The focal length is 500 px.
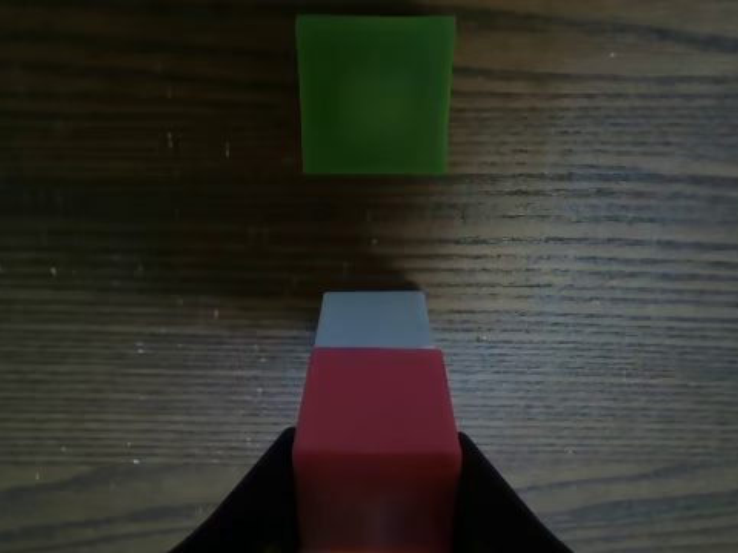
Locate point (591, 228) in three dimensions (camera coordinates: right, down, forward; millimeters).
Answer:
(54, -12, 122)

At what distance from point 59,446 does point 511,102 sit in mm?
159

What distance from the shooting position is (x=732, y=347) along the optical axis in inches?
5.37

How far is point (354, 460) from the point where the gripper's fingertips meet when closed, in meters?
0.023

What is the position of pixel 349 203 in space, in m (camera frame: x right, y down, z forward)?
(-0.005, -0.017, 0.119)

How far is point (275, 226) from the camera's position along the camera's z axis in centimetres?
12.1

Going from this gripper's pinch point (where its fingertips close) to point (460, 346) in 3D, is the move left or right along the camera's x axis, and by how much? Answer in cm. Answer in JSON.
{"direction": "right", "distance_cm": 2.5}

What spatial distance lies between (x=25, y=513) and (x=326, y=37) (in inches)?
6.94

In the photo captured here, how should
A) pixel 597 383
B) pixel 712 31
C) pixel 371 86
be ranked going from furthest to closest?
1. pixel 597 383
2. pixel 712 31
3. pixel 371 86

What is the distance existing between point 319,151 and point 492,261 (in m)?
0.058

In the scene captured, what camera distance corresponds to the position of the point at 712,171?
0.116 metres

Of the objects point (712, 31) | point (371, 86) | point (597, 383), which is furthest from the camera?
point (597, 383)

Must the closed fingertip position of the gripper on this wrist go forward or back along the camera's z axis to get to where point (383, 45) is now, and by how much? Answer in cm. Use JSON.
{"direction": "back", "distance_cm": 1.7}

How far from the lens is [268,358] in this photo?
13.7 centimetres

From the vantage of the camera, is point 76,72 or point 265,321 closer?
point 76,72

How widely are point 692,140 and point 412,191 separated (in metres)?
0.065

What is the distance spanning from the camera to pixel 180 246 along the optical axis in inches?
4.86

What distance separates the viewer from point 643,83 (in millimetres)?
108

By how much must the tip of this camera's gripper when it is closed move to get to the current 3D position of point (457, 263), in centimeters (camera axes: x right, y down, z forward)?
(2.2, -3.9, 2.9)

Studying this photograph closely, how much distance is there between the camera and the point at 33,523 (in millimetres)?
163

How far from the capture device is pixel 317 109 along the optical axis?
0.277ft

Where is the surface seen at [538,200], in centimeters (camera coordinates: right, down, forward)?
(4.1, -1.8, 11.9)

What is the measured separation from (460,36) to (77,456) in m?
0.158

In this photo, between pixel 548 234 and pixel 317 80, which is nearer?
pixel 317 80

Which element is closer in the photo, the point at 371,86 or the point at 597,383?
the point at 371,86

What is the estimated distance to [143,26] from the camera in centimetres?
10.3
